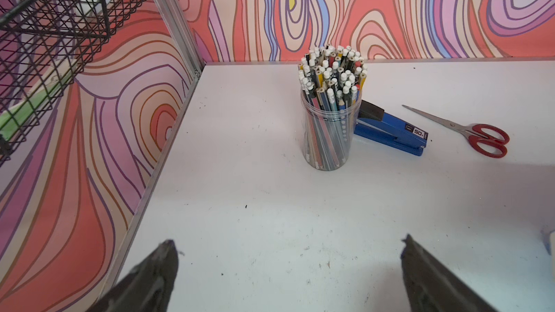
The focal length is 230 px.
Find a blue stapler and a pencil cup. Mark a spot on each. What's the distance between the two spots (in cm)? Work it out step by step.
Blue stapler: pixel (380, 127), depth ≈ 41.1 cm
Pencil cup: pixel (327, 126), depth ≈ 32.0 cm
Gap across the image ≈ 11.0 cm
Depth gap = 41.1 - 32.0 = 9.1 cm
Total distance = √(gap across the image² + depth gap²) = √(11.0² + 9.1²) = 14.3 cm
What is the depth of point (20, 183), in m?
0.261
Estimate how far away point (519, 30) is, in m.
0.517
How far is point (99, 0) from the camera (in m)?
0.190
